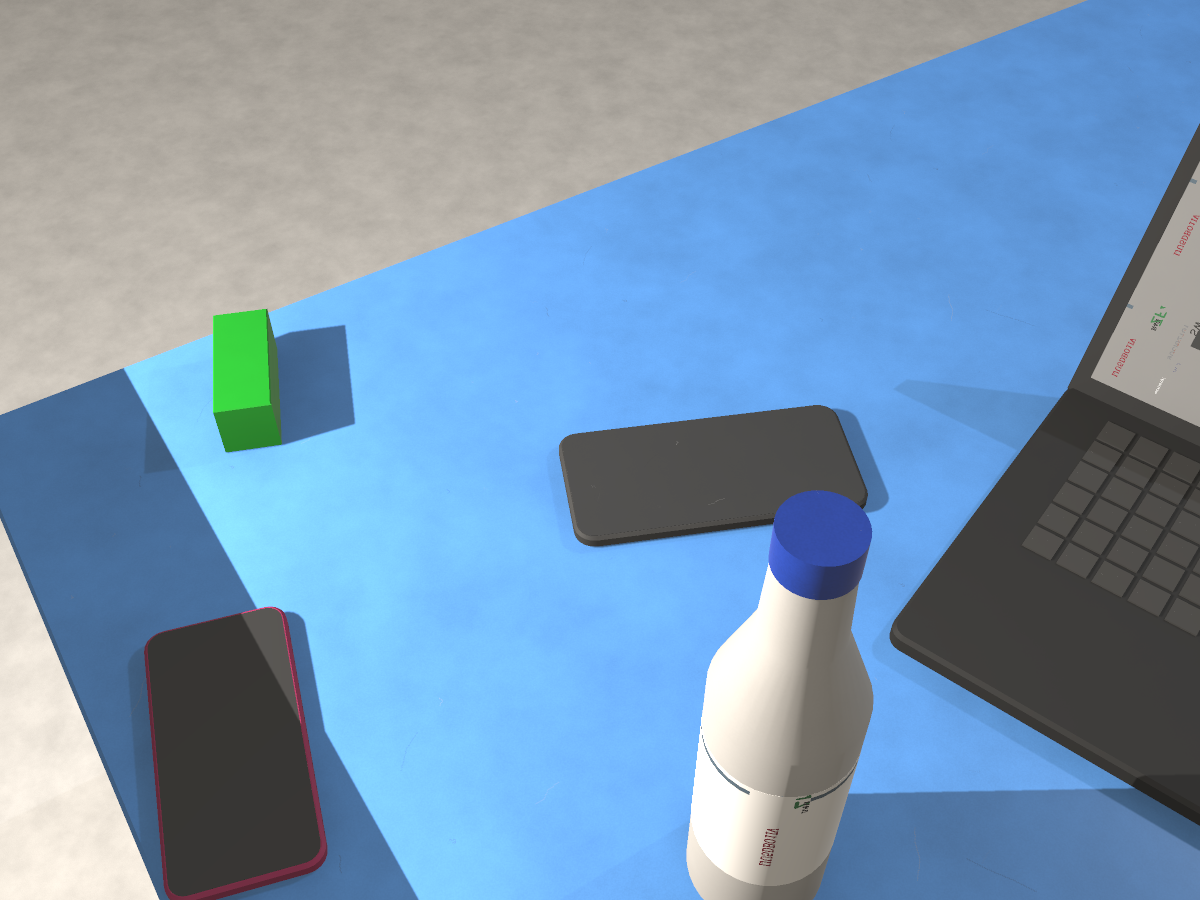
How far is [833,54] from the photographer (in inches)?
102.45

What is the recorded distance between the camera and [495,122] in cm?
243.9

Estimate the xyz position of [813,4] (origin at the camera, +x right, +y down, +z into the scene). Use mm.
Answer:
(451, -941, 2735)

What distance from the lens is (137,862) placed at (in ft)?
4.778

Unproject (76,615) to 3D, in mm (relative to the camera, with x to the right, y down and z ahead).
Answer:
(-264, 84, 653)

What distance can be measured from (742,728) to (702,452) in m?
0.287

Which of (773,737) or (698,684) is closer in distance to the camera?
(773,737)

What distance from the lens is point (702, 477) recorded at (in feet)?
2.314

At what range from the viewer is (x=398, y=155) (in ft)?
7.766

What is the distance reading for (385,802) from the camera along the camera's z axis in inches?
23.03

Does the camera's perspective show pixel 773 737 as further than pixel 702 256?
No

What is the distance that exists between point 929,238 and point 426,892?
0.534 m

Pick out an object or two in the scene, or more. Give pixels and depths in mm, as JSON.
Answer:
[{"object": "bottle", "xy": [784, 714], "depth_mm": 436}, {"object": "phone", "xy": [231, 757], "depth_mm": 591}]

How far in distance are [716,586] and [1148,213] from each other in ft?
1.446

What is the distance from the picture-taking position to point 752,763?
0.452 m

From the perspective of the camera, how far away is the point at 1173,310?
71.3 centimetres

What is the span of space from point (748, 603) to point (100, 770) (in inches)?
44.88

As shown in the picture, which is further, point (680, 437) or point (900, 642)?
point (680, 437)
